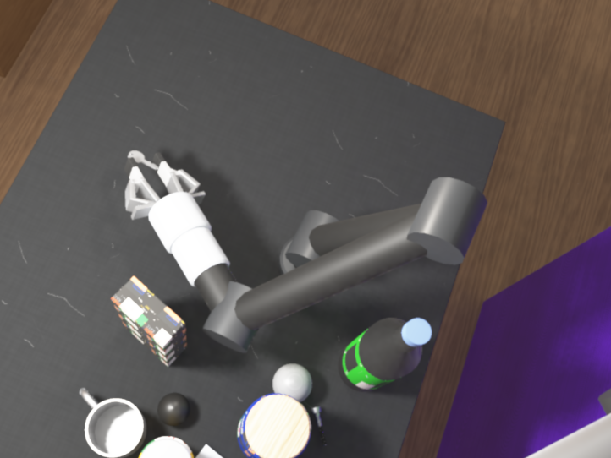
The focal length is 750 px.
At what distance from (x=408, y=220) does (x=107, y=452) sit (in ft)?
1.813

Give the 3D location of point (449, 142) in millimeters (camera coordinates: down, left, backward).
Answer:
(-148, -245, -1270)

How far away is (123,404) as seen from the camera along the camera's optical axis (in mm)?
1032

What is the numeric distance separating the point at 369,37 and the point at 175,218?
5.185 feet

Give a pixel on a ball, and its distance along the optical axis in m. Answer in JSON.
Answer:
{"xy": [293, 381], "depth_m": 1.053}

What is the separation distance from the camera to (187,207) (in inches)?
39.98

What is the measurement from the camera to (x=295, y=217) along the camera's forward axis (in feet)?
3.903

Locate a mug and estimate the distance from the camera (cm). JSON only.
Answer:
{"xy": [113, 427], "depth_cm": 105.1}

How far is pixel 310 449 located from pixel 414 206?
17.28 inches

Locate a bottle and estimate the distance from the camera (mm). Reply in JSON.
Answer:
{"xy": [383, 353], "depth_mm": 920}

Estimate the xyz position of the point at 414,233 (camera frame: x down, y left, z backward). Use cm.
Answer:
(0.5, -11.4, -78.4)

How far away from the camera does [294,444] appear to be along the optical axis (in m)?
0.940

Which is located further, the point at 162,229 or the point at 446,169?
the point at 446,169

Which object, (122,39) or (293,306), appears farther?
(122,39)

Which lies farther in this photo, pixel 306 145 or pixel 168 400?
pixel 306 145

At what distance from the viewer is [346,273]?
33.64 inches

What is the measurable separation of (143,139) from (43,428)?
46.2 cm

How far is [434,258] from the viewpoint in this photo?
2.688 ft

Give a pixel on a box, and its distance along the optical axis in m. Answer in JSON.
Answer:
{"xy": [151, 320], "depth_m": 0.917}

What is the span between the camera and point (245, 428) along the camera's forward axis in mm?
942

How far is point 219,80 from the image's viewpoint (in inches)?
49.04
